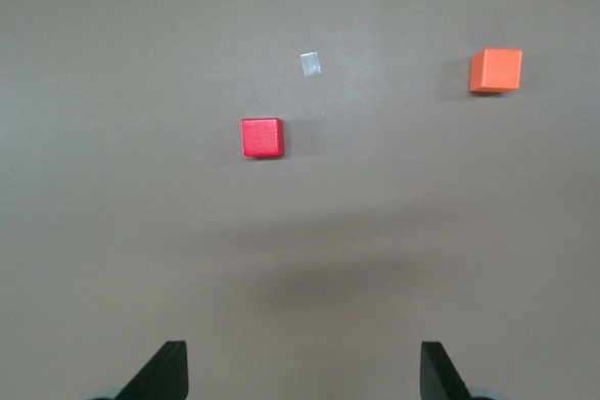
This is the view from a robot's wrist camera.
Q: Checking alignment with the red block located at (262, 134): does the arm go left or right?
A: left
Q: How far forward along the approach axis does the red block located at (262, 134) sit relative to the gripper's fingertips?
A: 15 in
